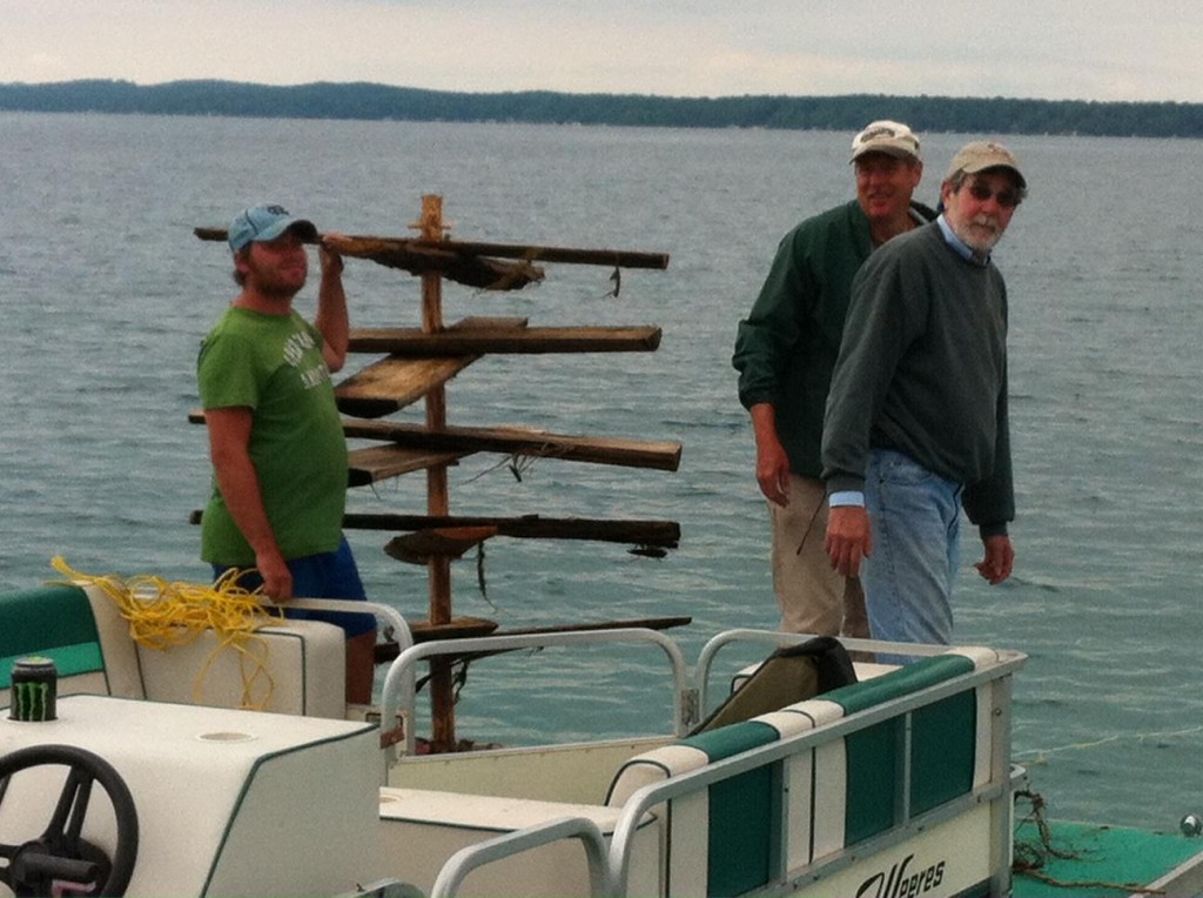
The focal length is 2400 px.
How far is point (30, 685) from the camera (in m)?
4.102
